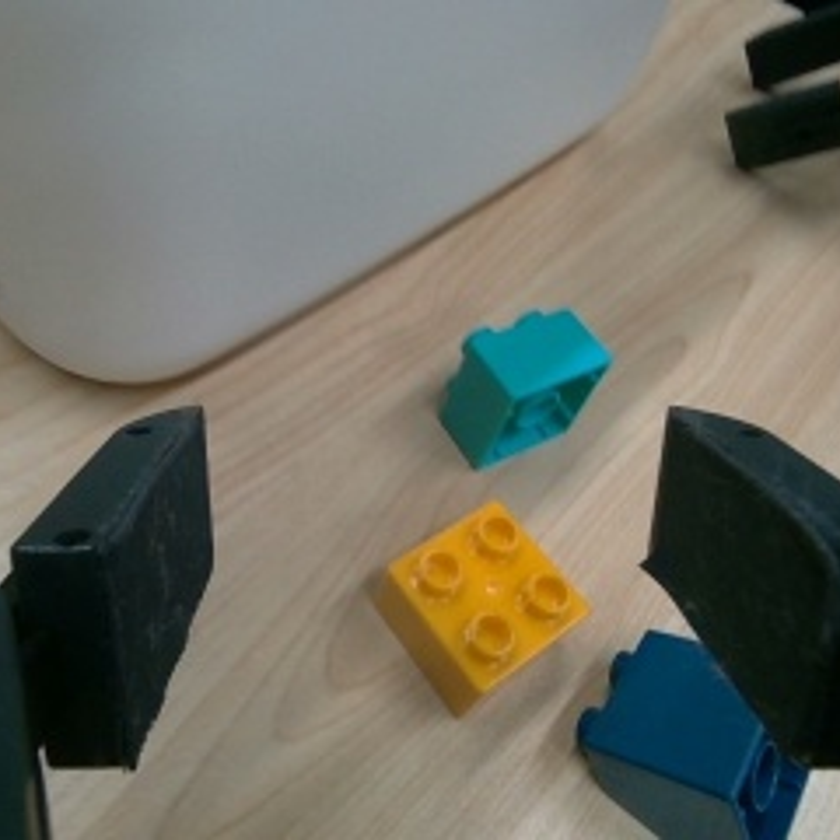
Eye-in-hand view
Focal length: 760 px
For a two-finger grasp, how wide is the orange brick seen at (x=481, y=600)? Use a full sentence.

The real-world width of the orange brick seen at (x=481, y=600) is close to 3.5 cm.

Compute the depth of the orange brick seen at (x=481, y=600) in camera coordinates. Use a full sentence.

The distance between the lens and the orange brick seen at (x=481, y=600) is 15.6 cm.

